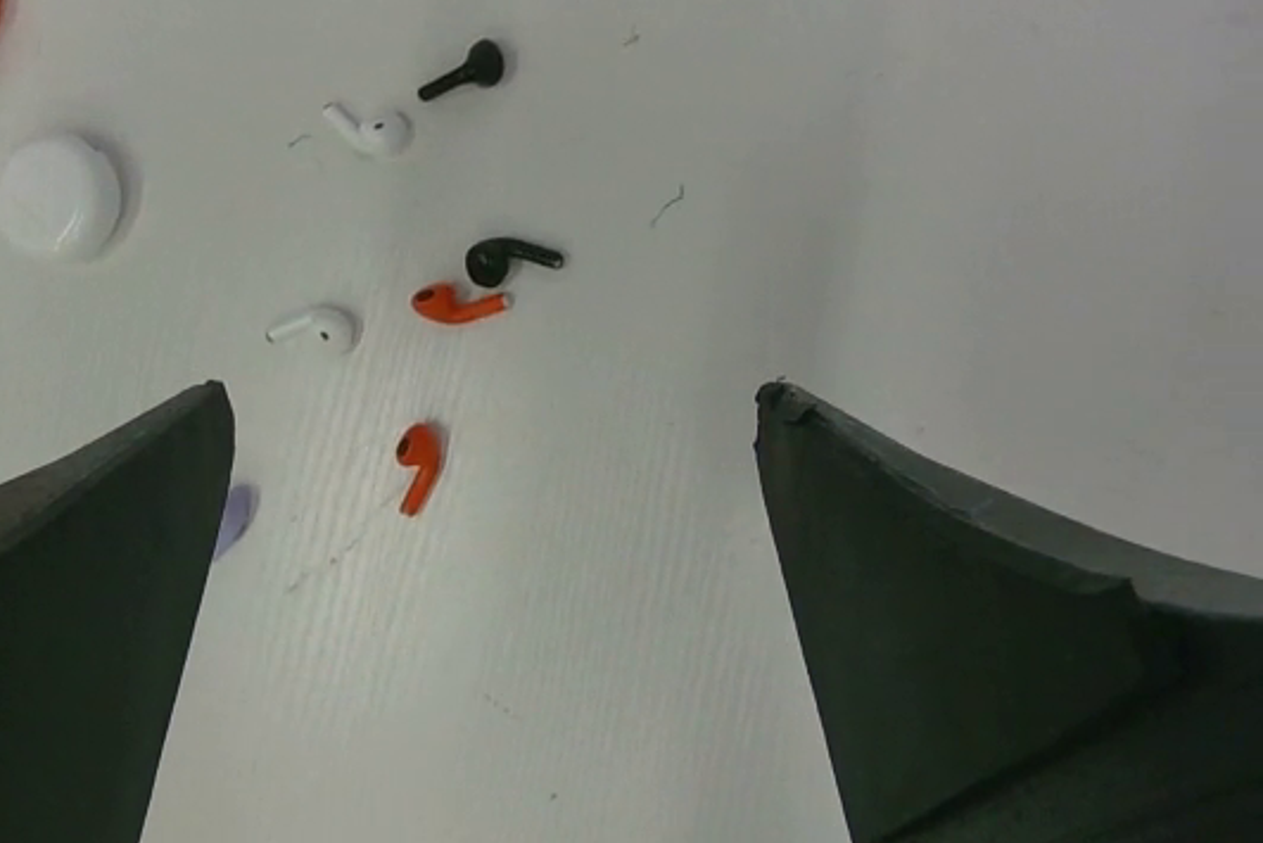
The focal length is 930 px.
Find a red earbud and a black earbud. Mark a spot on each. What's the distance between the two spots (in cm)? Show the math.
Red earbud: at (421, 442), depth ≈ 31.5 cm
Black earbud: at (490, 257), depth ≈ 31.2 cm
Difference in the image plane ≈ 6.7 cm
Depth difference = 31.5 - 31.2 = 0.3 cm
Distance = √(difference in the image plane² + depth difference²) = √(6.7² + 0.3²) = 6.7 cm
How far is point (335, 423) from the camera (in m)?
0.329
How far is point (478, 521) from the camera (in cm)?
31.6
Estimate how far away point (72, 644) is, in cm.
9.4
